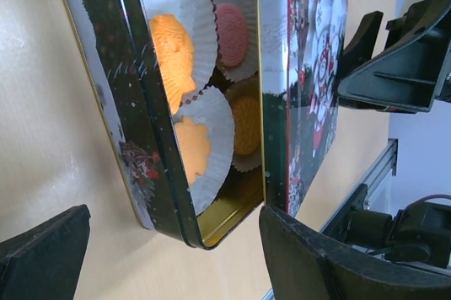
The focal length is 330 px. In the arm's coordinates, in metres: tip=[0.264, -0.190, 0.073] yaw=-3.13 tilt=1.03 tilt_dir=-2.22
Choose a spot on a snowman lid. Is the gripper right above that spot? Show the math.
Snowman lid: pixel (301, 2)
Where the gripper would land: (97, 192)
Gap right in the picture ≈ 0.080 m
Gap up in the picture ≈ 0.105 m
Picture right, in the arm's axes = (cos(yaw), sin(yaw)) = (cos(-3.13), sin(-3.13)) = (-1.000, -0.012)
Picture up, in the arm's axes = (-sin(yaw), cos(yaw)) = (0.012, -1.000)
Move = gap right × picture right + gap up × picture up = 0.080 × (-1.000, -0.012) + 0.105 × (0.012, -1.000) = (-0.079, -0.106) m
Target = tip + move = (0.264, -0.190) + (-0.079, -0.106) = (0.185, -0.296) m
Length of the move = √((-0.079)² + (-0.106)²) = 0.132 m
Lined up (within 0.02 m)? 0.132 ≥ 0.02, so no
